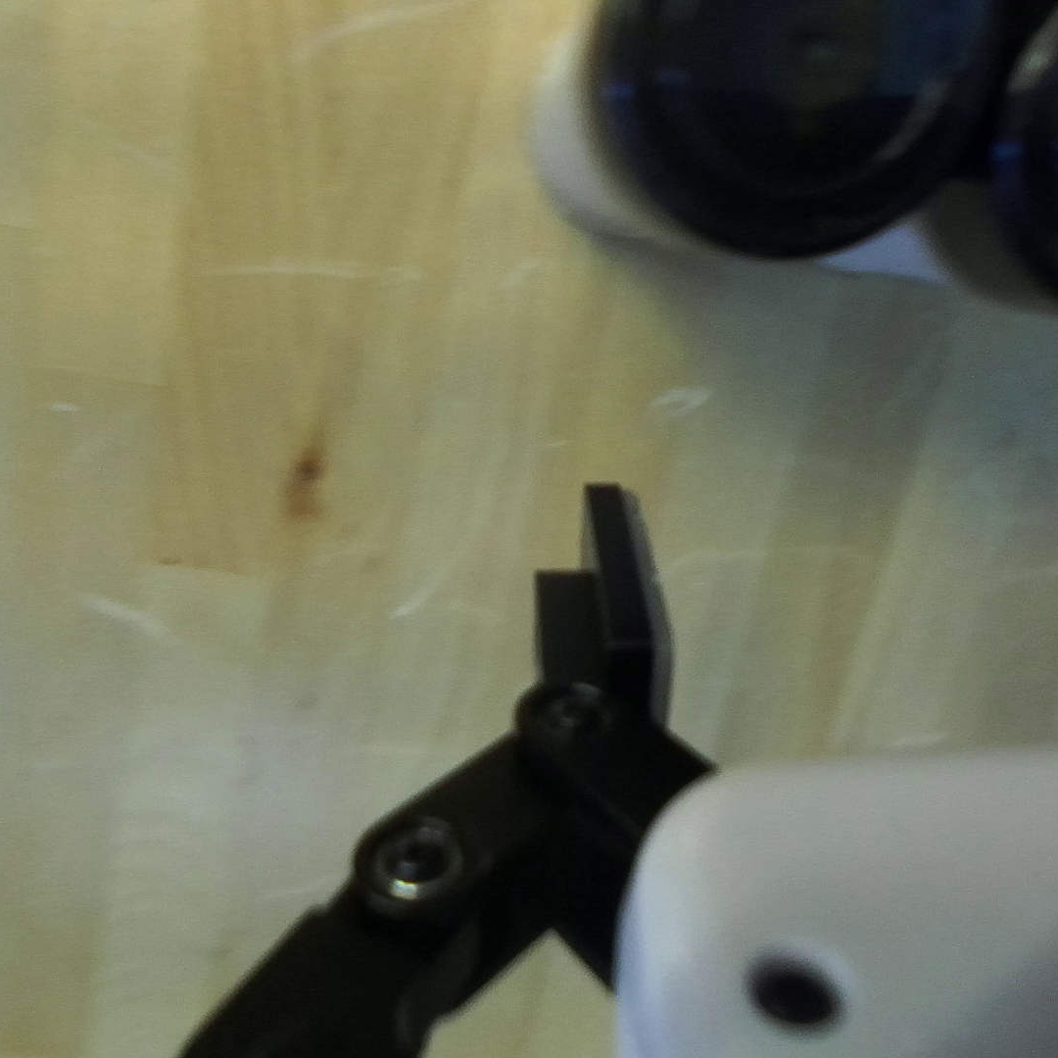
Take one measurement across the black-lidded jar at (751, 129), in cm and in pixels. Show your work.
Real span ~ 4.3 cm
Edges: (590, 129), (976, 129)
Span in pixels = 976 - 590 = 386 px
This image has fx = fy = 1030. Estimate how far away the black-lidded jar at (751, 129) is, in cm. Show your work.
Distance = focal length * real span / span in pixels = 1030 * 4.3 / 386 = 11.5 cm
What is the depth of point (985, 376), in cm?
23.7
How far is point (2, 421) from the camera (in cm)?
22.4
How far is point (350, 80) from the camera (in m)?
0.21
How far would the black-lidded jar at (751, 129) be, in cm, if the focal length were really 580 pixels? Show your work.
Distance = focal length * real span / span in pixels = 580 * 4.3 / 386 = 6.5 cm
